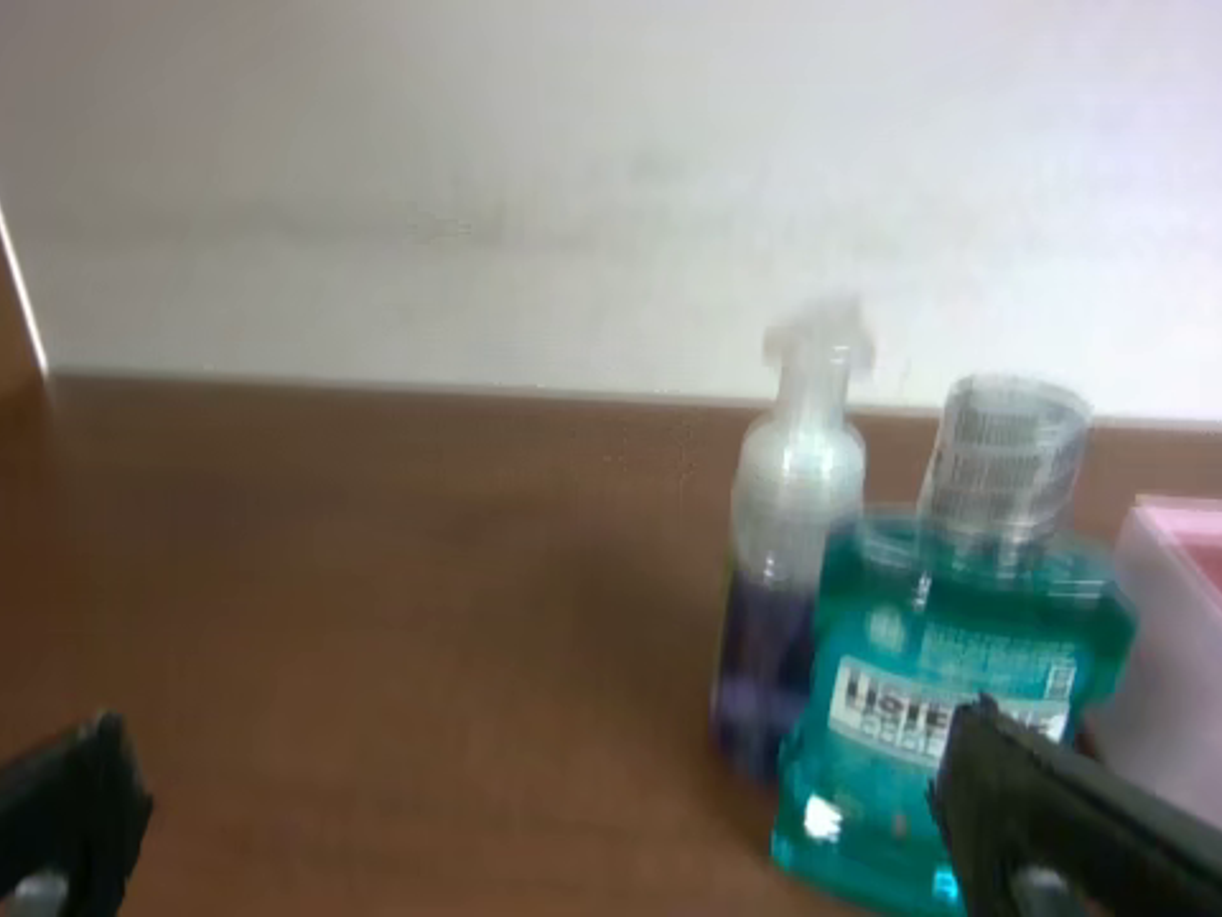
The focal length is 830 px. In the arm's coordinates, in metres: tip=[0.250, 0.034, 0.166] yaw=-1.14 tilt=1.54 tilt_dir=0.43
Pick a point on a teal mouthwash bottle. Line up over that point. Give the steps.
Teal mouthwash bottle: at (971, 607)
Where the gripper would land: below the picture
Error right in the picture ≈ 0.109 m
Error up in the picture ≈ 0.102 m
Picture right, in the arm's axes = (cos(yaw), sin(yaw)) = (cos(-1.14), sin(-1.14)) = (0.418, -0.909)
Picture up, in the arm's axes = (-sin(yaw), cos(yaw)) = (0.909, 0.418)
Move = error right × picture right + error up × picture up = 0.109 × (0.418, -0.909) + 0.102 × (0.909, 0.418) = (0.138, -0.056) m
New position = tip + move = (0.250, 0.034) + (0.138, -0.056) = (0.388, -0.022) m
Distance to move = √(0.138² + (-0.056)²) = 0.149 m
Lined up before moving (within 0.02 m)? 0.149 ≥ 0.02, so no
